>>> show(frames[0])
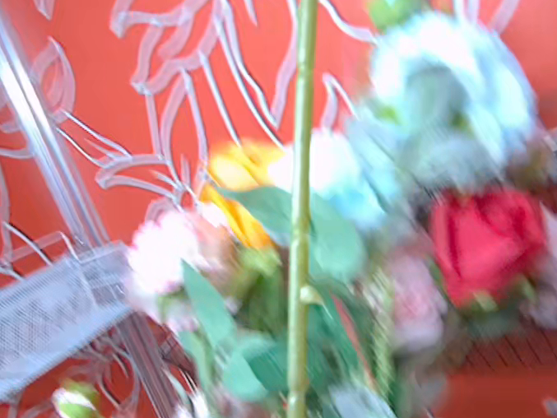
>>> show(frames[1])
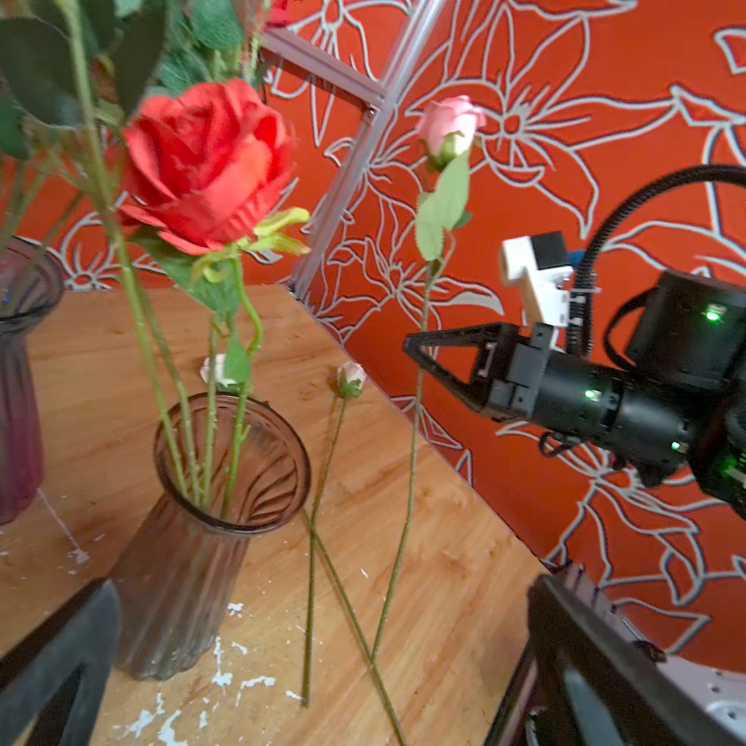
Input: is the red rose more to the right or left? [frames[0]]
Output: right
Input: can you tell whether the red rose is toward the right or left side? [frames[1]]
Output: left
